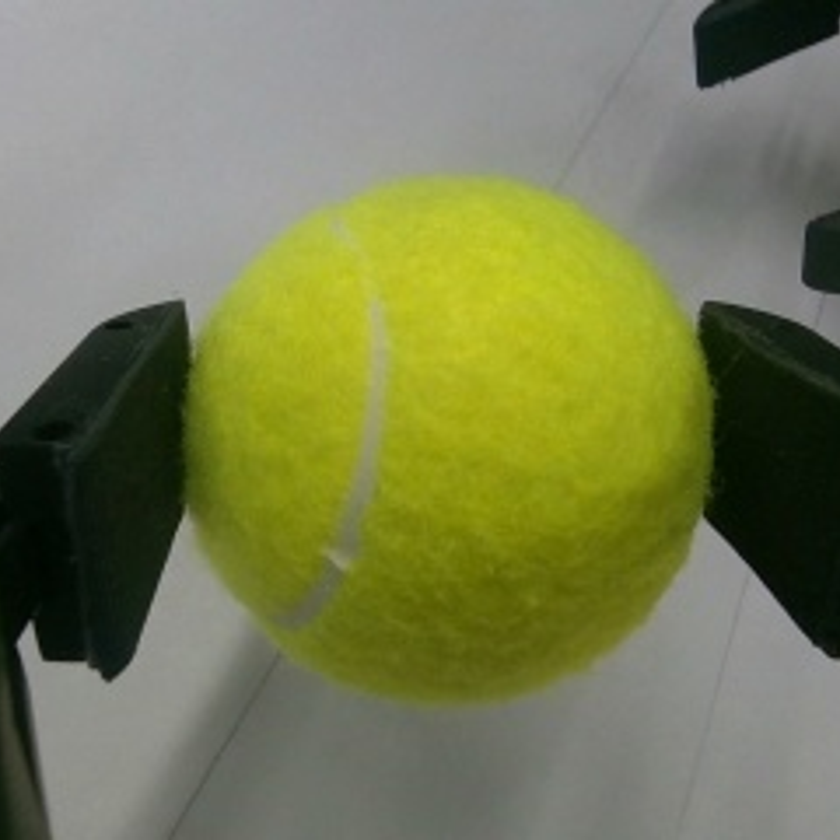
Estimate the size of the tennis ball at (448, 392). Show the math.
Physical size ~ 6.3 cm
Edge pixels: (448, 180), (448, 701)
Apparent size = 701 - 180 = 521 px
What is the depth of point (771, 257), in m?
0.256
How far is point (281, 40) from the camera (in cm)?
25.7
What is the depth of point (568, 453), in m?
0.080
